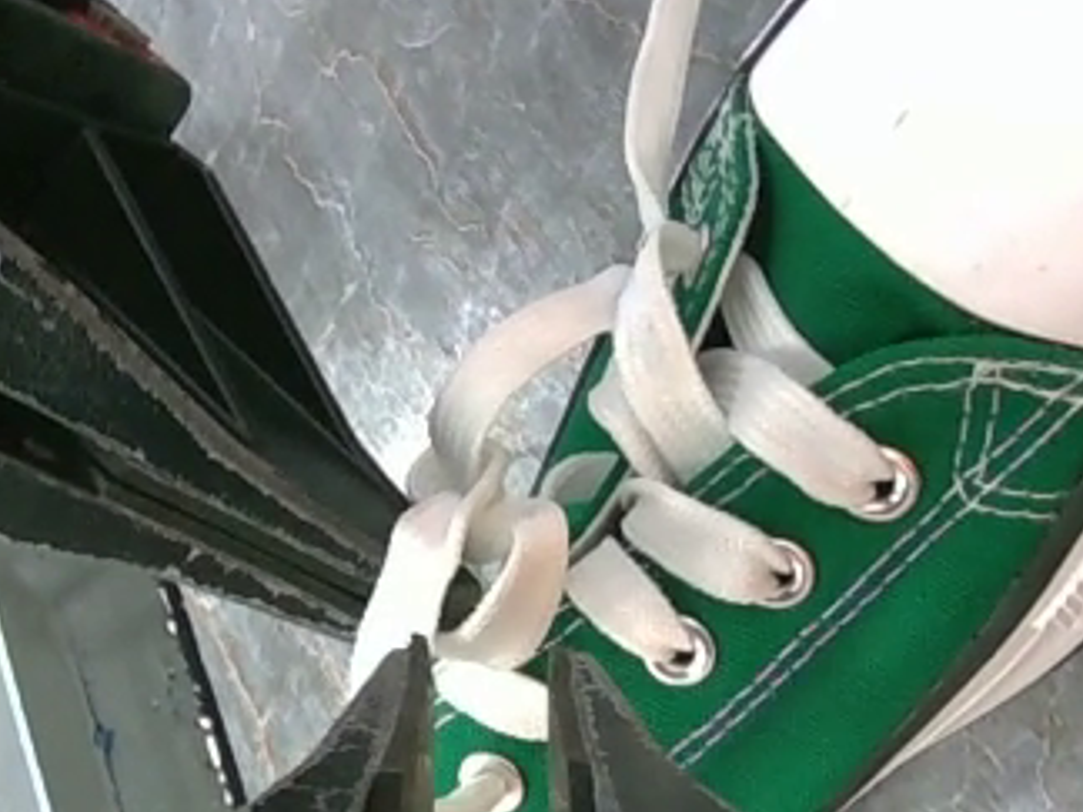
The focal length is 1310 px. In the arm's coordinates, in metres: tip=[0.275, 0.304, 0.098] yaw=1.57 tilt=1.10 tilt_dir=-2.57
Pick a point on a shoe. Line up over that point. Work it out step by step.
Shoe: pixel (964, 329)
Spot straight below the gripper: (675, 655)
Error right in the image: about 0.036 m
Error up in the image: about 0.040 m
Image right, in the arm's axes = (cos(yaw), sin(yaw)) = (cos(1.57), sin(1.57)) = (0.001, 1.000)
Image up, in the arm's axes = (-sin(yaw), cos(yaw)) = (-1.000, 0.001)
Move = error right * image right + error up * image up = 0.036 * (0.001, 1.000) + 0.040 * (-1.000, 0.001) = (-0.040, 0.036) m
New position = tip + move = (0.275, 0.304) + (-0.040, 0.036) = (0.235, 0.340) m
Distance to move = sqrt((-0.040)^2 + 0.036^2) = 0.054 m
Lined up already (within 0.02 m)? 0.054 >= 0.02, so no
